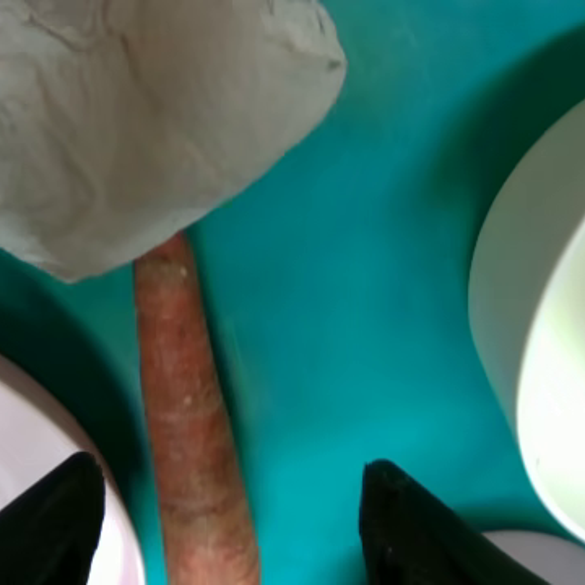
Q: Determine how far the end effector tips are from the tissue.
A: ~7.3 centimeters.
